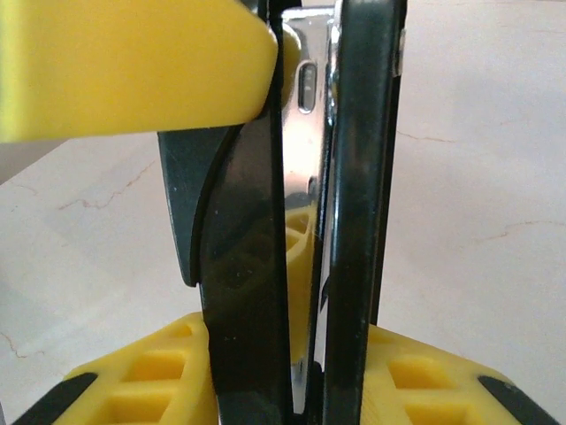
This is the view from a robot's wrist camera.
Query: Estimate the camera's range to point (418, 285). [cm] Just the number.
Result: 24.5
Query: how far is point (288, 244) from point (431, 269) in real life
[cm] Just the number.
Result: 21.1
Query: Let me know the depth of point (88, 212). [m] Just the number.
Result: 0.399
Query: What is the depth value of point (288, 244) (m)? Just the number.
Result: 0.072
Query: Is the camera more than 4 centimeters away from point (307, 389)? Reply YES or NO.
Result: YES.
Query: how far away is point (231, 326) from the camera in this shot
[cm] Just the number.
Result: 7.6
